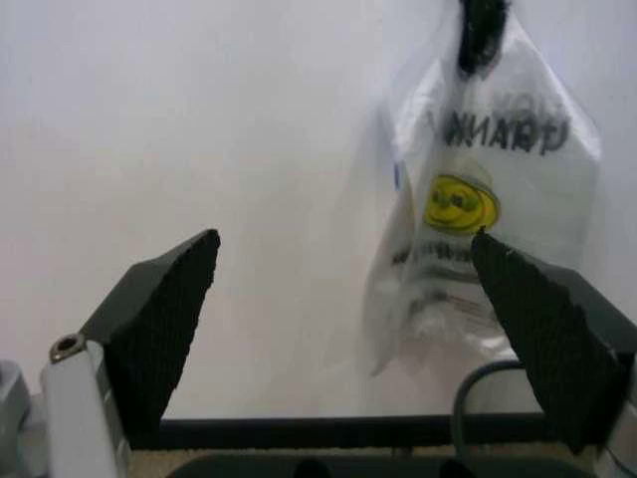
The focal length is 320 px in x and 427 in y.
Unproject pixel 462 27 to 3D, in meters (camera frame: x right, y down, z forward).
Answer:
(0.187, -0.206, 0.412)

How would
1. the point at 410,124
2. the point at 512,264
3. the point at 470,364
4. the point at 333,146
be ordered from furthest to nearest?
the point at 470,364
the point at 333,146
the point at 410,124
the point at 512,264

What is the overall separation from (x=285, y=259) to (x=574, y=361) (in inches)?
17.74

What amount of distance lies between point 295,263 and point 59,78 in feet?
1.244

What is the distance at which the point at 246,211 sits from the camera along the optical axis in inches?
19.47

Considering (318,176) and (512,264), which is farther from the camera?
(318,176)

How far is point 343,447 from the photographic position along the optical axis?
1.990 ft

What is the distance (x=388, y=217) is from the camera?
0.507 meters

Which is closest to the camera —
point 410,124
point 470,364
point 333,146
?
point 410,124

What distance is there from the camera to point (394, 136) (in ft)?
1.282

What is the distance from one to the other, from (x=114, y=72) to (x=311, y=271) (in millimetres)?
349

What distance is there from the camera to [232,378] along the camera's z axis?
570 mm

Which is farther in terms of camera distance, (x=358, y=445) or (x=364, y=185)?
(x=358, y=445)

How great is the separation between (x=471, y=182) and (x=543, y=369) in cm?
41.6

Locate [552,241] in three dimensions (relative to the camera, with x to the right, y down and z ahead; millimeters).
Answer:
(327, -1, 446)

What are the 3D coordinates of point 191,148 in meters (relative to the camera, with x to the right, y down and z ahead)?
(-0.180, -0.101, 0.468)

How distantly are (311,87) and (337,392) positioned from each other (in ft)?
1.288

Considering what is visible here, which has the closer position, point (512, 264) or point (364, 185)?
point (512, 264)

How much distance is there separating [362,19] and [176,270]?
0.422m

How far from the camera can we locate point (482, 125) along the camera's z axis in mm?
446

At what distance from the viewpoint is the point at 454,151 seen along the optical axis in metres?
0.467

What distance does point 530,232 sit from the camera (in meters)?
0.453

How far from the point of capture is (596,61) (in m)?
0.459
